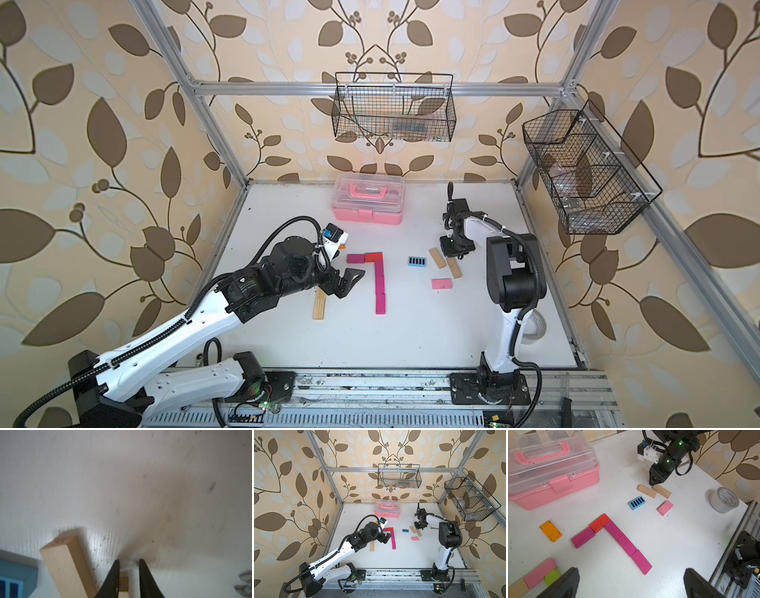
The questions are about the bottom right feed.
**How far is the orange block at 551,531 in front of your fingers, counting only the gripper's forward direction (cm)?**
about 18.6 centimetres

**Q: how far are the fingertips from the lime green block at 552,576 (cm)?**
about 26.8 centimetres

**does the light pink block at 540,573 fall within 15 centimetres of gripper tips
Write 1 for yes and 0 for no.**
0

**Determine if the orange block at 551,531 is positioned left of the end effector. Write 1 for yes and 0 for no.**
1

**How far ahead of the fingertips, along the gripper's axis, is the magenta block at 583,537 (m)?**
about 0.182 metres

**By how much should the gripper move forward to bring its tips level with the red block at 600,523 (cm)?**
about 22.1 centimetres

